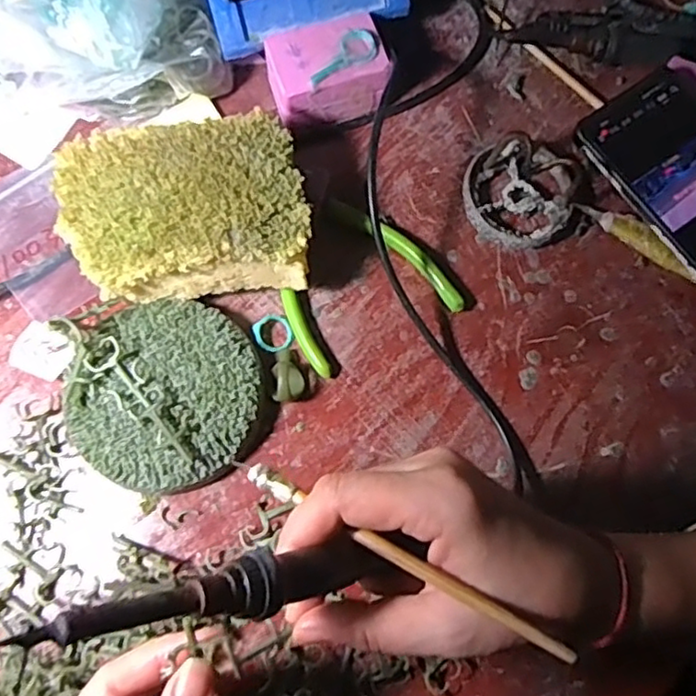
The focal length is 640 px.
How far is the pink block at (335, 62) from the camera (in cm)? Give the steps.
Edge pixels: (269, 86), (389, 56)
Physical size across the line of sight: about 7.8 cm
Size in the image = sqrt((389 - 269)^2 + (86 - 56)^2) = 124 px
Depth = focal length * physical size / size in the image = 640 * 7.8 / 124 = 40.3 cm
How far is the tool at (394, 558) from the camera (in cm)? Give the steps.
Edge pixels: (248, 470), (576, 661)
Physical size across the line of sight: about 14.7 cm
Size in the image = sqrt((576 - 248)^2 + (661 - 470)^2) = 380 px
Depth = focal length * physical size / size in the image = 640 * 14.7 / 380 = 24.8 cm
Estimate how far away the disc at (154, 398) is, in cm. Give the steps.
Edge pixels: (61, 399), (273, 401)
Physical size across the line of sight: about 11.6 cm
Size in the image = sqrt((273 - 61)^2 + (401 - 399)^2) = 212 px
Depth = focal length * physical size / size in the image = 640 * 11.6 / 212 = 35.0 cm
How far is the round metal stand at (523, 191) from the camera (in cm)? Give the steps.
Edge pixels: (461, 191), (581, 191)
Physical size across the line of sight: about 7.4 cm
Size in the image = 581 - 461 = 120 px
Depth = focal length * physical size / size in the image = 640 * 7.4 / 120 = 39.5 cm
